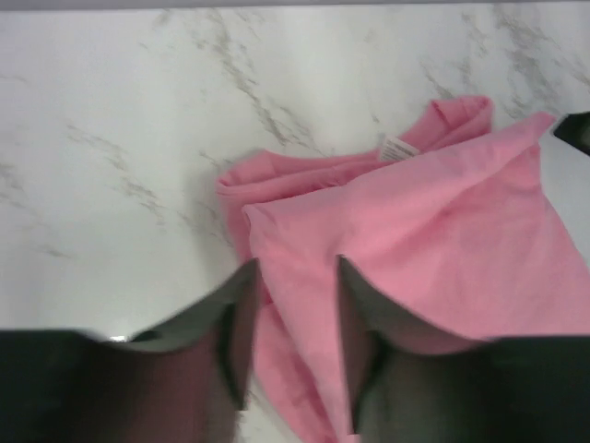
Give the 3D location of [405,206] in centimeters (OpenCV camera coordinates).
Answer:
(6.6, -1.0, 22.7)

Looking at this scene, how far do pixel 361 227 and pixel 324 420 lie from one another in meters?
0.121

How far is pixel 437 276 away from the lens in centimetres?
23.6

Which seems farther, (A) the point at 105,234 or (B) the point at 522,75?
(B) the point at 522,75

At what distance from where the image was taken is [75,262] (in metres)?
0.206

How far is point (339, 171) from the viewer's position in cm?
24.8

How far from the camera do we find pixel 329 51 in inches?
10.51

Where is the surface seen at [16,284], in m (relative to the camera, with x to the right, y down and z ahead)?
(-0.156, 0.034, 0.196)

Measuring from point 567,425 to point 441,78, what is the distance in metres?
0.312

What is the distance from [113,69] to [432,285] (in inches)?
9.56

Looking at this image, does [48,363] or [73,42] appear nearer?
[48,363]

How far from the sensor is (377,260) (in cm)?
22.8

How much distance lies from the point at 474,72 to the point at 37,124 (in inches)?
12.77

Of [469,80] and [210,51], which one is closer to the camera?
[210,51]

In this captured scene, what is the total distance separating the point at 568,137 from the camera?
0.232m

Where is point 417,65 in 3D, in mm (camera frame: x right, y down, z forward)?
(94, -127, 289)

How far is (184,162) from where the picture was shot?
22.9 cm

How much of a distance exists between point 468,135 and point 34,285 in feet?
1.017

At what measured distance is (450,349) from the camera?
44 mm

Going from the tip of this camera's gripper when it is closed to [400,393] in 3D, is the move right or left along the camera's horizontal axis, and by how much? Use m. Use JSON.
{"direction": "right", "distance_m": 0.017}

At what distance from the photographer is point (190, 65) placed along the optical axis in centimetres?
23.6

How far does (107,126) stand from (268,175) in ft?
0.335

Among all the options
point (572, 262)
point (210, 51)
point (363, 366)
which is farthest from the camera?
point (572, 262)

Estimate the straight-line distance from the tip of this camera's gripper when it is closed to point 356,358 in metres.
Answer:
0.058

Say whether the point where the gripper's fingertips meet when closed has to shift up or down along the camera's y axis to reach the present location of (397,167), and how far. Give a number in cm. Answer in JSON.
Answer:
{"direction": "up", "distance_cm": 5.4}

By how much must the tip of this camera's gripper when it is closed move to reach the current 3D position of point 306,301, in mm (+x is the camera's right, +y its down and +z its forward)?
(5, 27, 61)

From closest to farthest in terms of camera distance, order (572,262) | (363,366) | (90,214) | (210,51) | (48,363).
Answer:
(48,363)
(363,366)
(90,214)
(210,51)
(572,262)
